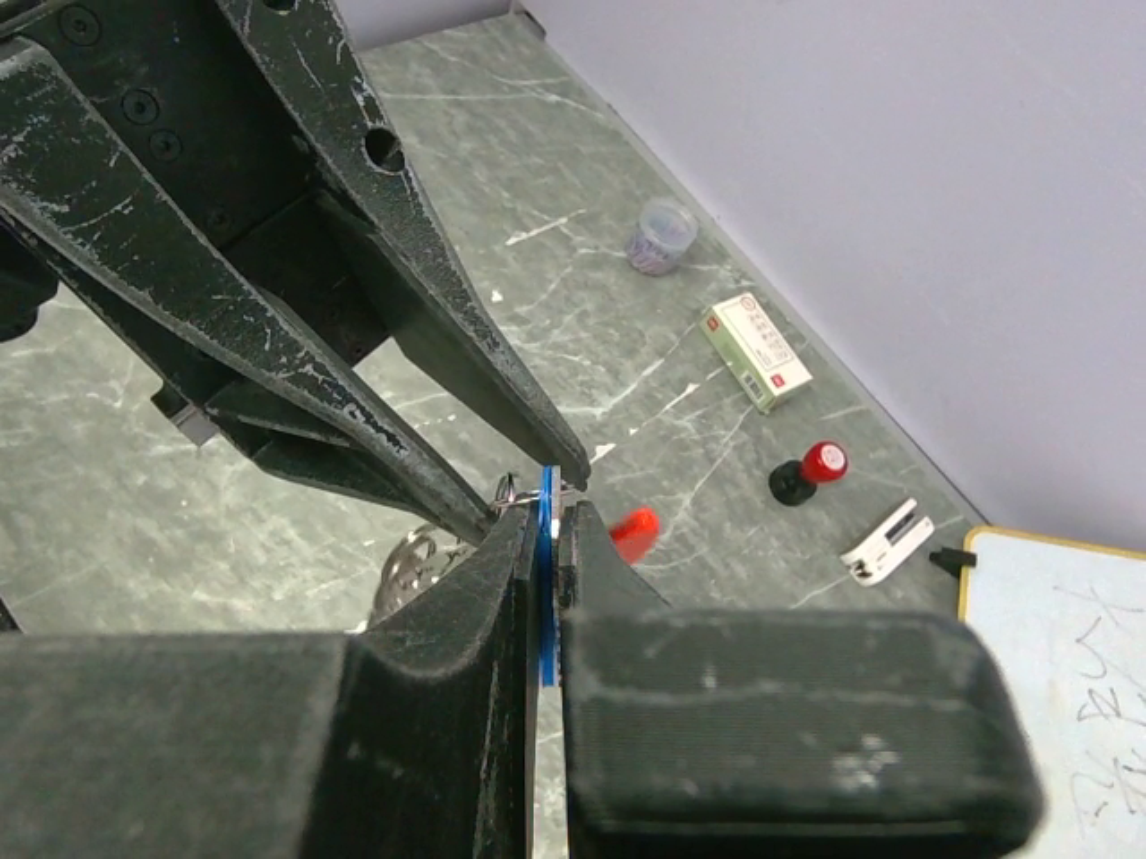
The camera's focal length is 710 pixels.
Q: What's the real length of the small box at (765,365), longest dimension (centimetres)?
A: I'd say 11.3 cm.
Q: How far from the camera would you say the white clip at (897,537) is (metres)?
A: 0.654 m from the camera.
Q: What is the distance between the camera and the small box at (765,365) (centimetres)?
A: 68.0 cm or so.
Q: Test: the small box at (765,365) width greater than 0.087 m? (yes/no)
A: no
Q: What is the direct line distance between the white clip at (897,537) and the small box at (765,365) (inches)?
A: My estimate is 8.0 in.
